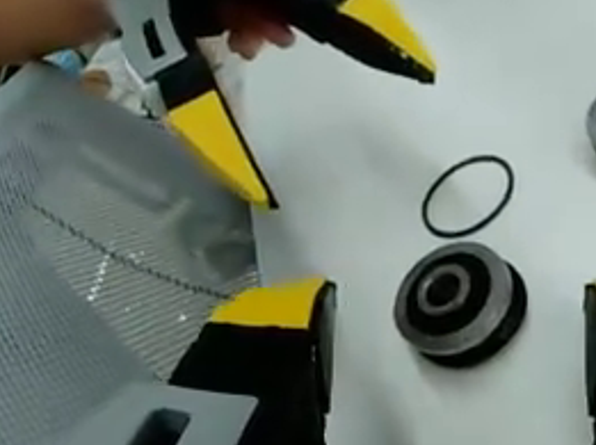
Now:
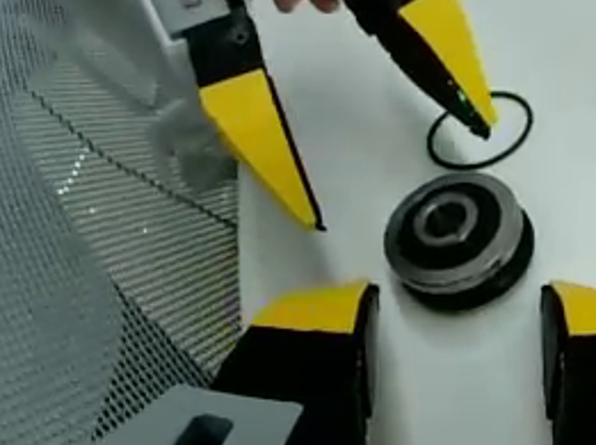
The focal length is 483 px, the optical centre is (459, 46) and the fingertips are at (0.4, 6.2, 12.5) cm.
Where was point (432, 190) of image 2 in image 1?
[429, 264]
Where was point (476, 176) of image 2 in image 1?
[466, 245]
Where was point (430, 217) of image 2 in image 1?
[429, 290]
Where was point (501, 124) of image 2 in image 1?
[485, 188]
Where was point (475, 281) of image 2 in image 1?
[477, 339]
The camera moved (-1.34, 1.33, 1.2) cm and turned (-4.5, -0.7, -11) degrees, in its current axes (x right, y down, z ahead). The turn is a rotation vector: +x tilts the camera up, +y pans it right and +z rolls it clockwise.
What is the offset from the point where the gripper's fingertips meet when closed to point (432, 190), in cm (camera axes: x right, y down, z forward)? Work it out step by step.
In image 1: (429, 264)
Lens distortion: too large to triangulate
Estimated depth ≈ 14.5 cm
Right of the camera ≈ -0.8 cm
Down from the camera ≈ 4.5 cm
From the fingertips = (right, down, depth) − fingertips = (-0.8, 4.5, 14.5) − (0.4, 6.2, 12.5) = (-1.2, -1.7, 2.0) cm
Between the fingers? no
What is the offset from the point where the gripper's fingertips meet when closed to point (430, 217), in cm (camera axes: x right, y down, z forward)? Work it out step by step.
In image 1: (429, 290)
Lens distortion: too large to triangulate
Estimated depth ≈ 13.5 cm
Right of the camera ≈ -0.9 cm
Down from the camera ≈ 5.0 cm
From the fingertips = (right, down, depth) − fingertips = (-0.9, 5.0, 13.5) − (0.4, 6.2, 12.5) = (-1.3, -1.2, 1.0) cm
Between the fingers? maybe
